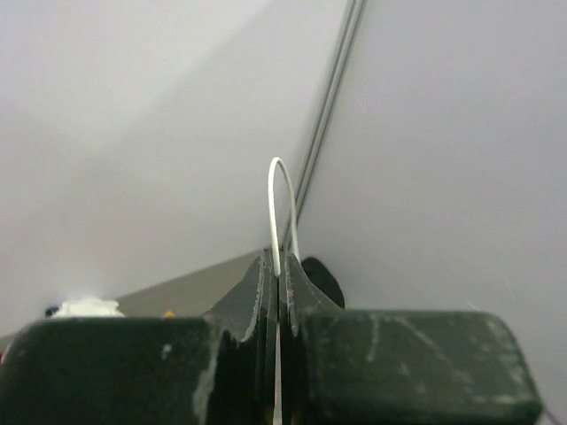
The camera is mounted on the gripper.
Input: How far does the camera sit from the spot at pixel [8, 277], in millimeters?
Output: 636 mm
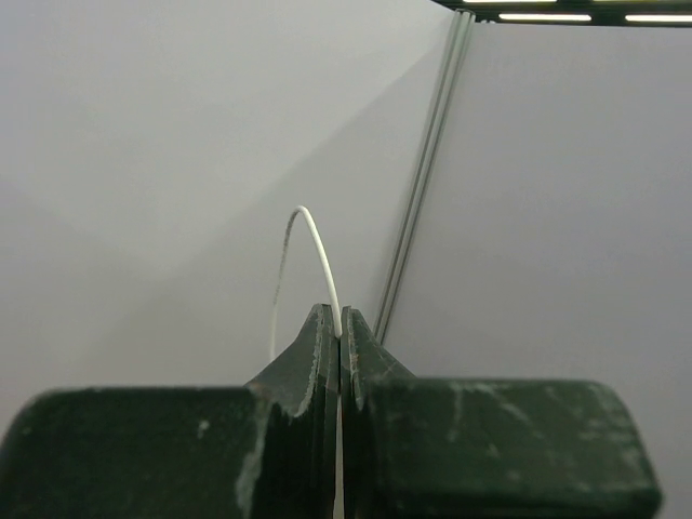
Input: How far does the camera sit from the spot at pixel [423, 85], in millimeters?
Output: 900 mm
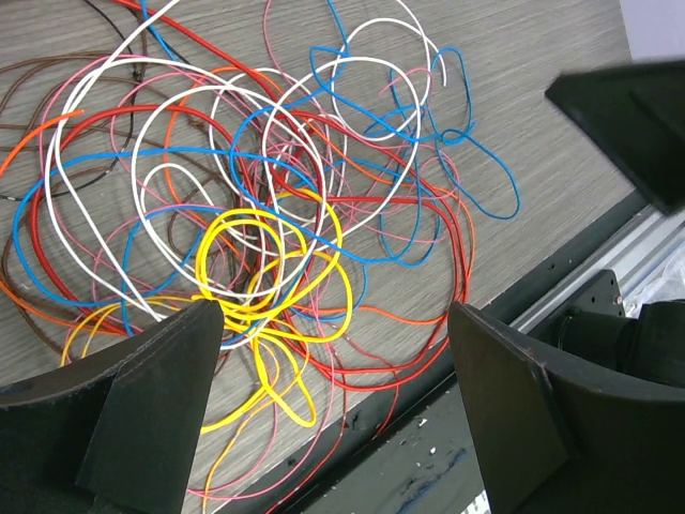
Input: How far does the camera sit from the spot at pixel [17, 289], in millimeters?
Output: 211 mm
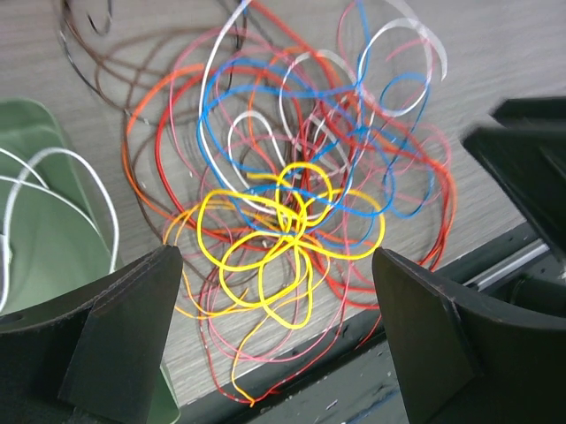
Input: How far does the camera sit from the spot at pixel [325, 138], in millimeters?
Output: 305 mm
